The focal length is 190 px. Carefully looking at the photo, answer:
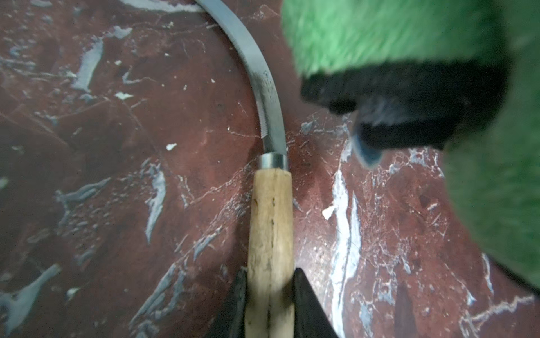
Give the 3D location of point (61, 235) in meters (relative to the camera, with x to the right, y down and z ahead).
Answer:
(-0.099, 0.030, 0.090)

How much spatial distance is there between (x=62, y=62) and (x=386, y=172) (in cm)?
21.5

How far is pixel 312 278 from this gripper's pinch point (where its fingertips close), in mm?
28

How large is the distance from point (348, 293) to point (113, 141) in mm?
155

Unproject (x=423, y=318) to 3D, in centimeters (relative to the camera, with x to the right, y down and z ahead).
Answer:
(9.3, 8.5, 11.4)

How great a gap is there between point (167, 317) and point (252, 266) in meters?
0.05

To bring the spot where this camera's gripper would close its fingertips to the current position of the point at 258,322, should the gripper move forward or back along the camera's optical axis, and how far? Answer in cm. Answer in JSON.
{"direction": "back", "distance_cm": 1.9}

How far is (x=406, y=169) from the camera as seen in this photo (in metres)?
0.14

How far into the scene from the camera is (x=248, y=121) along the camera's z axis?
12.4 cm

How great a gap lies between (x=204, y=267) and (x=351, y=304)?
85mm

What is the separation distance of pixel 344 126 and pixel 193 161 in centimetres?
10.5

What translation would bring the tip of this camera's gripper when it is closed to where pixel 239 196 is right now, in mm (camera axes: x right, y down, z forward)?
(-17, -35, 15)

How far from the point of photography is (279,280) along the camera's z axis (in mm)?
80

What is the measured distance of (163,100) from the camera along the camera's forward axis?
0.381 feet

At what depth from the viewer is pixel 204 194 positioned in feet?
0.35

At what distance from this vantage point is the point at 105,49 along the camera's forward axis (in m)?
0.12

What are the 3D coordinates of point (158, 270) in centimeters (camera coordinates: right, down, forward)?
(-5.5, 4.7, 9.4)

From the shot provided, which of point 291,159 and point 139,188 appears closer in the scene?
point 139,188

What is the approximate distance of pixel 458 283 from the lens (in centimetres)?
12.4

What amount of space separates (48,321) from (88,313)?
0.01m

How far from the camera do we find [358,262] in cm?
11.4

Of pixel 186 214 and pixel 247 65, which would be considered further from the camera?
pixel 247 65

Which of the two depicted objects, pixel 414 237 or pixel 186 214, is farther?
pixel 414 237

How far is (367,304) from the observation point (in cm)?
10.9

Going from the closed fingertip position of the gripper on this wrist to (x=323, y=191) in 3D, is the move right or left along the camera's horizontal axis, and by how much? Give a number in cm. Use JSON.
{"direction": "right", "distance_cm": 3.4}
